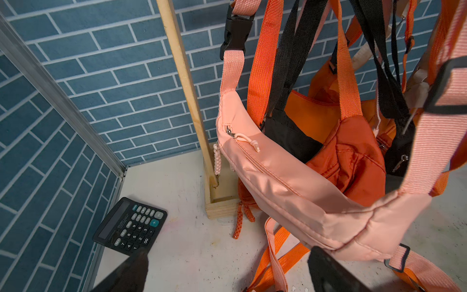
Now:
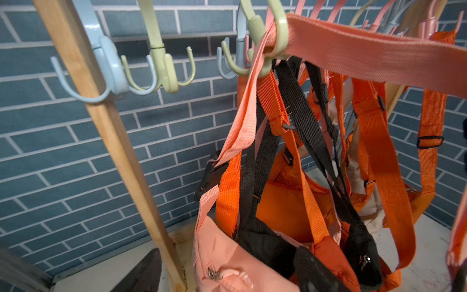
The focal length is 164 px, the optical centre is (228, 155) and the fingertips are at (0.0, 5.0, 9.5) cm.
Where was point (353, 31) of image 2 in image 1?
out of view
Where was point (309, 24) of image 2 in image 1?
out of view
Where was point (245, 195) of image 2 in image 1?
[277, 81]
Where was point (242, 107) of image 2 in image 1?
out of view
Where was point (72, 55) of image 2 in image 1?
out of view
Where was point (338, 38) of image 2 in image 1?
out of view
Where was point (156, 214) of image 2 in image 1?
[198, 108]
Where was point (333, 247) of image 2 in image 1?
[364, 125]
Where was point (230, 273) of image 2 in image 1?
[244, 139]
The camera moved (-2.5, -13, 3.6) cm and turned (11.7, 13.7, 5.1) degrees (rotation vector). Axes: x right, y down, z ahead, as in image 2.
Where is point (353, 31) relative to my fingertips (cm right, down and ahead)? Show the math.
In image 1: out of view, so can't triangulate
Depth by eye ≈ 10.9 cm
Right of the camera ≈ 8.3 cm
Down from the camera ≈ -7.8 cm
From the fingertips = (right, down, depth) - fingertips = (8.3, -7.8, 10.9) - (0.0, 5.0, 9.5) = (8.3, -12.8, 1.4) cm
If I closed now, would that point be between the fingertips? no
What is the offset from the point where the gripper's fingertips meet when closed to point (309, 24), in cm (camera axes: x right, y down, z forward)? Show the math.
In image 1: out of view, so can't triangulate
Depth by eye ≈ 12.3 cm
Right of the camera ≈ 6.1 cm
Down from the camera ≈ -9.3 cm
From the fingertips = (right, down, depth) - fingertips = (6.1, -9.3, 12.3) - (0.0, 5.0, 9.5) = (6.1, -14.3, 2.8) cm
If I closed now, would that point be between the fingertips? no
